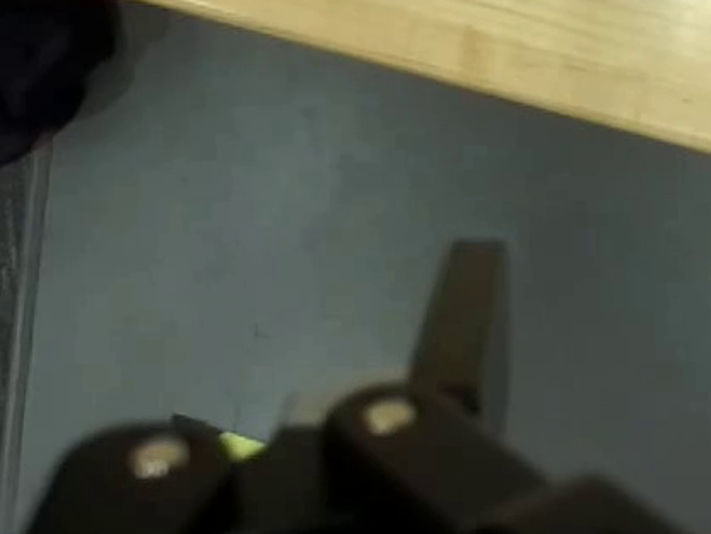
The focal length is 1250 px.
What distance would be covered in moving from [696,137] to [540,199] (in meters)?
1.096

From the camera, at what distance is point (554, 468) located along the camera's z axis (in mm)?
1583

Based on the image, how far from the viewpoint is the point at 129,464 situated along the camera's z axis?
11.0cm

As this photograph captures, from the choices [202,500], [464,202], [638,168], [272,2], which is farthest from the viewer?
[464,202]

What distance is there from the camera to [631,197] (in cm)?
143.5

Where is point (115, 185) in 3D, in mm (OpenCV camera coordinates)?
(-299, -108, 1715)

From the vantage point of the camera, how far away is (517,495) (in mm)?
98

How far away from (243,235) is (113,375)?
0.292 meters

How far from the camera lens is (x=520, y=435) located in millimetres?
1587

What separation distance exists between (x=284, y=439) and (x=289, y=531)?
1.2 cm

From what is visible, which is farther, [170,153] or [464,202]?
[170,153]

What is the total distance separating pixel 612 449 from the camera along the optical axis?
154.5cm

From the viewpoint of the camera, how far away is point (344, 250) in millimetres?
1608

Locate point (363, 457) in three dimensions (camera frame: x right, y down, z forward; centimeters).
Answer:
(0.1, 1.6, 11.0)

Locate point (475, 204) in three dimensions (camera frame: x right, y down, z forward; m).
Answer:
(0.145, -0.075, 1.519)

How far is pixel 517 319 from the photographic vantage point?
1.539 m

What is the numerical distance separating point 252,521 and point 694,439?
57.47 inches

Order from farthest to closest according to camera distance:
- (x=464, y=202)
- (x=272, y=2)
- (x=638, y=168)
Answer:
(x=464, y=202), (x=638, y=168), (x=272, y=2)

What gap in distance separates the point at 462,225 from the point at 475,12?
112.9 cm

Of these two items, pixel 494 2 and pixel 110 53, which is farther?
pixel 110 53

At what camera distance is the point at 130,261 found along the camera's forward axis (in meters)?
1.738

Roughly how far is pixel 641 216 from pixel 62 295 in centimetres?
80.0

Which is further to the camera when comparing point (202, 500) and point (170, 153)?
point (170, 153)
